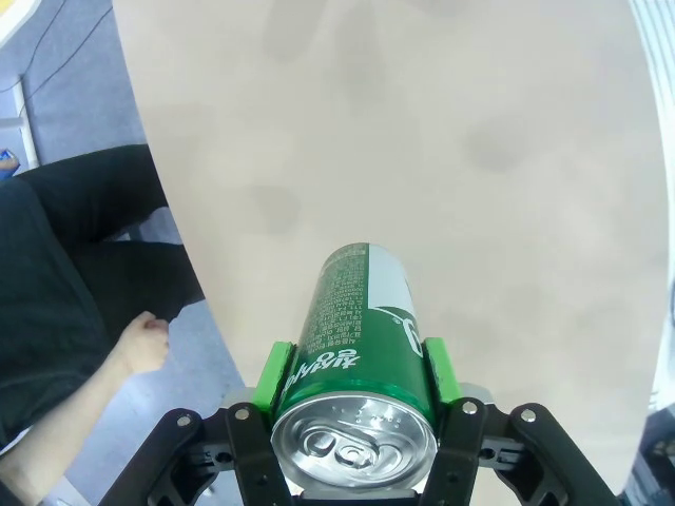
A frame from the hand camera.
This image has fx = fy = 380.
[request] Where along the depth axis is the spot at (234, 422), counting from the camera? Tell me briefly.
[reply] It's roughly 9.7 centimeters from the lens.
[request] The spot at (638, 442) vs the spot at (459, 263): is the first one nearer the camera? Answer yes or no.
[reply] no
[request] Need the closer of the spot at (263, 362) and the spot at (334, 35) to the camera. Tell me briefly.
[reply] The spot at (334, 35) is nearer.
[request] How much distance separates the camera from the spot at (488, 31)? Tell me briefly.
[reply] Maybe 31.7 centimeters.
